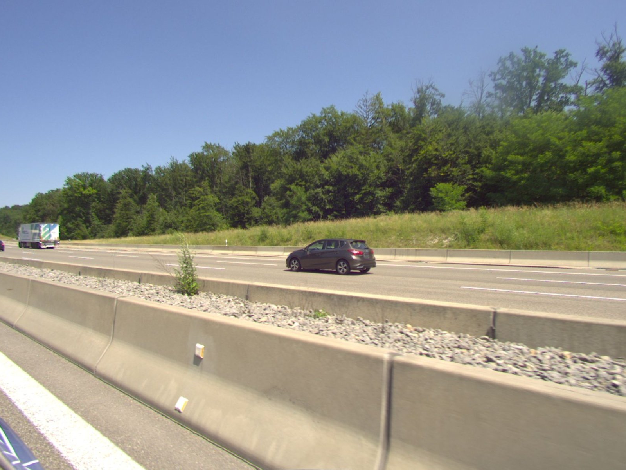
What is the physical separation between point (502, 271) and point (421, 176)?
31280 millimetres

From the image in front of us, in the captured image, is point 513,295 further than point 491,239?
No

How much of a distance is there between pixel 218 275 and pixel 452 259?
45.9ft

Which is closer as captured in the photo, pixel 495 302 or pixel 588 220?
pixel 495 302

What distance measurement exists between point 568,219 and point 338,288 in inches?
769

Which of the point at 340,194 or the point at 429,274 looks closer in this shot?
the point at 429,274

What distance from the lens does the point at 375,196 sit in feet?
164

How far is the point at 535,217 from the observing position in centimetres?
2698

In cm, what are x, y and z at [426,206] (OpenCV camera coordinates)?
(1349, -333, 4639)

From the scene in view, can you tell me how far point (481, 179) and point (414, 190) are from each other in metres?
10.8

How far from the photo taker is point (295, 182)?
52962 mm

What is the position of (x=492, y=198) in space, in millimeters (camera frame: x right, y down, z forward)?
(16929, -3368, 37010)

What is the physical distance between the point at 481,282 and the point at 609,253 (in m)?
10.1

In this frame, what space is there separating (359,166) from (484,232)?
2617cm

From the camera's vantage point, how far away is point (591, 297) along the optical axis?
31.5 ft

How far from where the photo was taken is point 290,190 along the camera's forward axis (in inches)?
2129

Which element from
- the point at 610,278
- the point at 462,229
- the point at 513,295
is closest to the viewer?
the point at 513,295

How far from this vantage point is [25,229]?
64713mm

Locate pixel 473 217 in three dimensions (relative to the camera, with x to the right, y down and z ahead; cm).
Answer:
(1372, -149, 3357)

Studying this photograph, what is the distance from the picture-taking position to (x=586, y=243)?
22.6 m

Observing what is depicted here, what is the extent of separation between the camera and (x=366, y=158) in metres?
52.7

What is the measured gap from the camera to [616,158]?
2938 cm

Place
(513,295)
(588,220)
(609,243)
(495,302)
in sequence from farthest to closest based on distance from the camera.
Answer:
(588,220) > (609,243) > (513,295) > (495,302)
